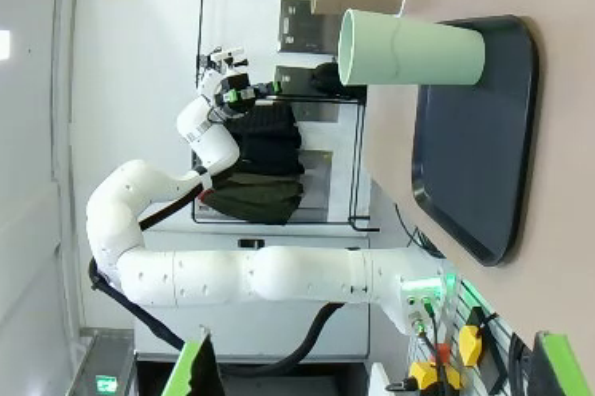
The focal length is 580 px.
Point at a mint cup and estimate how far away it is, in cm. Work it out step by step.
Pixel: (386, 50)
Endpoints: (338, 47), (484, 47)
Size in pixels = 484 - 338 = 146 px
Actual size ~ 16.7 cm
Depth = focal length * actual size / size in pixels = 580 * 16.7 / 146 = 66.3 cm
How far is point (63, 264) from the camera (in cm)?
380.7
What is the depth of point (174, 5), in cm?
375.0
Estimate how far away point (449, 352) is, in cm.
103.4
